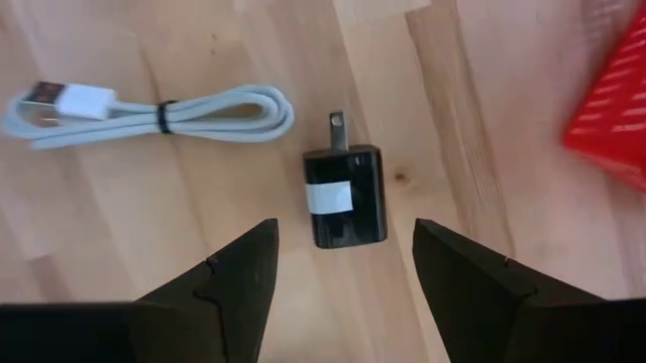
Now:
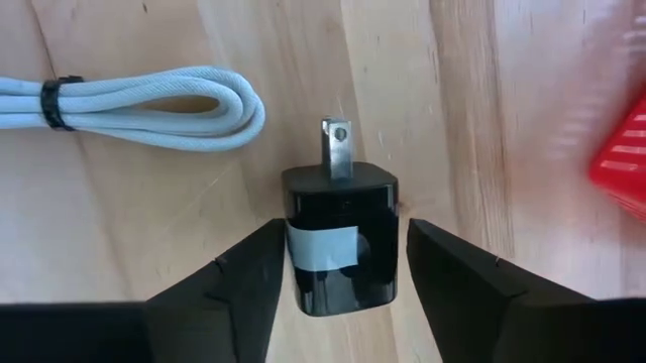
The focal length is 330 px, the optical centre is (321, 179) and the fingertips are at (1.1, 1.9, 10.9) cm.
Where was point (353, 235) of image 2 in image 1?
[347, 188]
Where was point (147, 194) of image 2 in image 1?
[218, 175]
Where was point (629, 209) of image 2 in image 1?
[605, 169]
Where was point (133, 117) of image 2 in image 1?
[209, 122]
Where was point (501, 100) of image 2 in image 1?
[476, 89]
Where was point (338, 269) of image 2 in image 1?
[338, 213]
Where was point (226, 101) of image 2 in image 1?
[267, 106]
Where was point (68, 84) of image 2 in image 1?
[170, 104]
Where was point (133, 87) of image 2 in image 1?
[208, 102]
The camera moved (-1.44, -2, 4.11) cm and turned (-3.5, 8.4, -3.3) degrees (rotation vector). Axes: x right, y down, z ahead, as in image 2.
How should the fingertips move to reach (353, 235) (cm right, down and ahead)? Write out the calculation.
Match in image 1: (347, 188)
Lens distortion: small
With the camera's turn undone = (347, 188) rotated by (3.5, -8.4, 3.3) degrees = (299, 168)
Disparity in y = 168 - 235 = -67 px
Pixels from centre = 168 - 179 = -11 px
Depth = (focal length * move down - pixels from centre * move ahead) / disparity = (330 * (-2) - (-11) * 4.11) / (-67) = (-660 - (-45.21)) / (-67) = -614.79 / (-67) = 9.2 cm
Right of the camera = (x - centre x) * depth / focal length = (353 - 321) * 9.2 / 330 = 0.9 cm
Down from the camera = (y - centre y) * depth / focal length = (235 - 179) * 9.2 / 330 = 1.6 cm
From the fingertips = (right, down, depth) - fingertips = (0.9, 1.6, 9.2) - (1.1, 1.9, 10.9) = (-0.2, -0.3, -1.7) cm
Between the fingers? yes
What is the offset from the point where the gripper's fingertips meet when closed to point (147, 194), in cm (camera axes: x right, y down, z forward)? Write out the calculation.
Match in image 1: (218, 175)
Lens distortion: small
With the camera's turn undone = (218, 175) rotated by (3.5, -8.4, 3.3) degrees = (163, 146)
Disparity in y = 146 - 194 = -48 px
Pixels from centre = 146 - 179 = -33 px
Depth = (focal length * move down - pixels from centre * move ahead) / disparity = (330 * (-2) - (-33) * 4.11) / (-48) = (-660 - (-135.63)) / (-48) = -524.37 / (-48) = 10.9 cm
Right of the camera = (x - centre x) * depth / focal length = (147 - 321) * 10.9 / 330 = -5.7 cm
Down from the camera = (y - centre y) * depth / focal length = (194 - 179) * 10.9 / 330 = 0.5 cm
From the fingertips = (right, down, depth) - fingertips = (-5.7, 0.5, 10.9) - (1.1, 1.9, 10.9) = (-6.8, -1.4, 0.0) cm
Between the fingers? no
